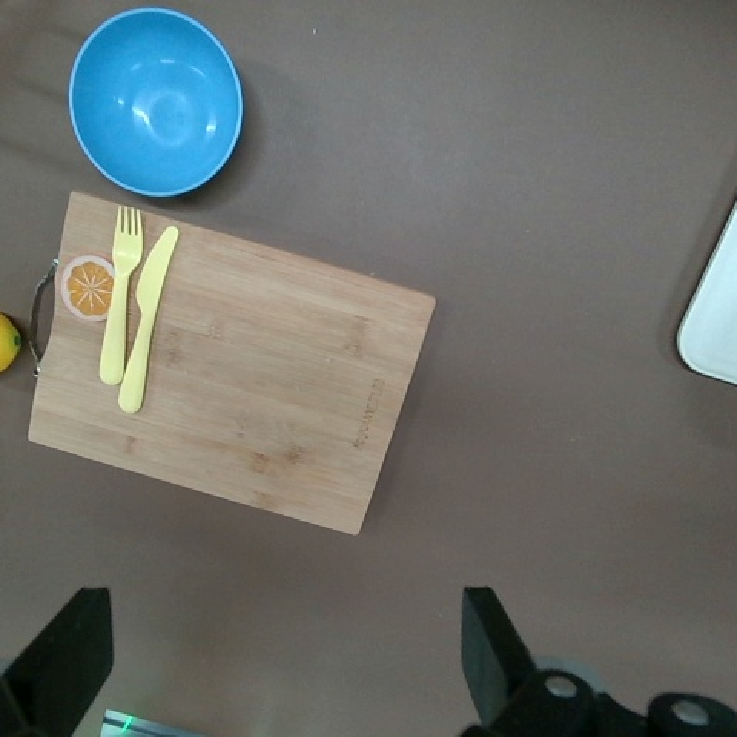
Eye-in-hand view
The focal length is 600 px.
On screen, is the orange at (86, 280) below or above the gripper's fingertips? above
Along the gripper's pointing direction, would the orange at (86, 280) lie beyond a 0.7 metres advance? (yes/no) no
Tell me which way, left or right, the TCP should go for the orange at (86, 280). left
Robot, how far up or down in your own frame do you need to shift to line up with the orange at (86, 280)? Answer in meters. 0.114 up
